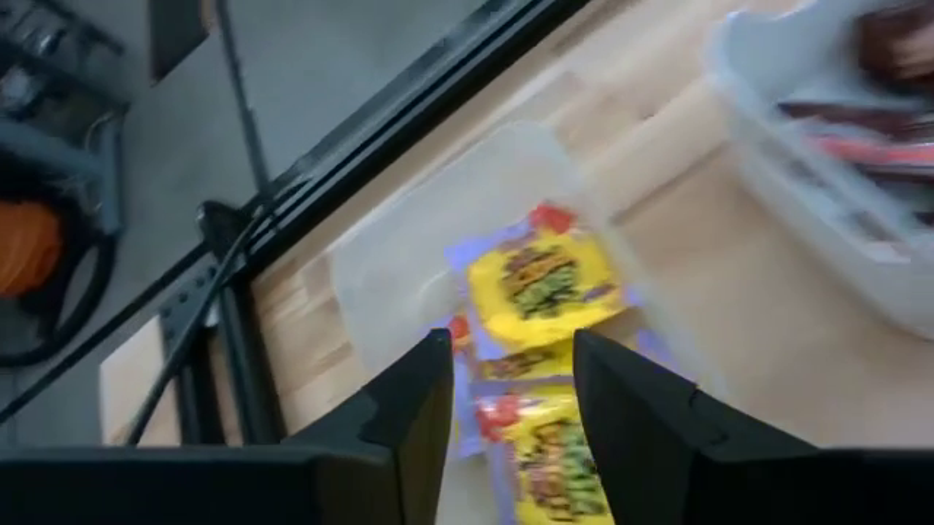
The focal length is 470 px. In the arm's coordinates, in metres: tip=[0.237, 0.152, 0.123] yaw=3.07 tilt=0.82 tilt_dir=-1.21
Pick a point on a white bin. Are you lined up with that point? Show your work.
White bin: pixel (782, 60)
Going straight down, the gripper lands at: (612, 402)
Gap right in the picture ≈ 0.094 m
Gap up in the picture ≈ 0.133 m
Picture right, in the arm's axes = (cos(yaw), sin(yaw)) = (cos(3.07), sin(3.07)) = (-0.997, 0.072)
Picture up, in the arm's axes = (-sin(yaw), cos(yaw)) = (-0.072, -0.997)
Move = gap right × picture right + gap up × picture up = 0.094 × (-0.997, 0.072) + 0.133 × (-0.072, -0.997) = (-0.103, -0.126) m
New position = tip + move = (0.237, 0.152) + (-0.103, -0.126) = (0.134, 0.026) m
Length of the move = √((-0.103)² + (-0.126)²) = 0.163 m
Lined up (within 0.02 m)? 0.163 ≥ 0.02, so no
